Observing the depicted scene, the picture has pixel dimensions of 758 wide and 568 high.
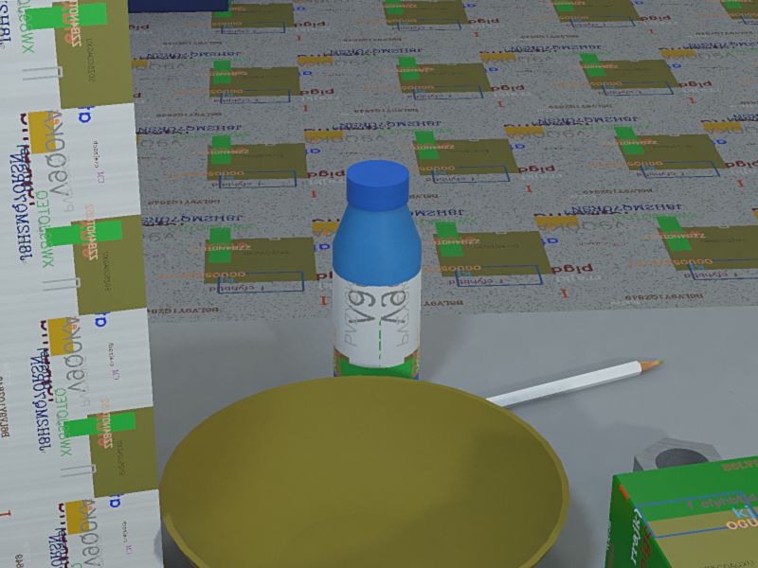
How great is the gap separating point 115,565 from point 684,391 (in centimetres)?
32.1

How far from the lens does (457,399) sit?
0.802 m

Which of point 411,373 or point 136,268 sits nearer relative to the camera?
point 136,268

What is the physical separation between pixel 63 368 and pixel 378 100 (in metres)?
2.529

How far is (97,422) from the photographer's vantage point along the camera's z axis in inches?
26.94

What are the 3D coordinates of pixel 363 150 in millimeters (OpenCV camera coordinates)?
(-27, -228, 2981)

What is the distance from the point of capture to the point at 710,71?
3306 mm

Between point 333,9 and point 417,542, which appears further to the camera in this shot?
point 333,9

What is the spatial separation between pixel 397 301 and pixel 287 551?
141 millimetres

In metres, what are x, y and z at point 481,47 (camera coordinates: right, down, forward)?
(0.199, -0.458, 3.403)

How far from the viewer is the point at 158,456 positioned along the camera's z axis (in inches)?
32.95

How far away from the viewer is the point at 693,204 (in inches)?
110.64

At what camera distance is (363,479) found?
804 mm

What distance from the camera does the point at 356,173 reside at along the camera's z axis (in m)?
0.830

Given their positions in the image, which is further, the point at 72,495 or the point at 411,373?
the point at 411,373

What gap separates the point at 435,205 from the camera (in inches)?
110.09

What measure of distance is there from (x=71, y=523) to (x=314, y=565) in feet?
0.371

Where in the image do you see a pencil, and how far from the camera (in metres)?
(572, 383), 0.887 metres
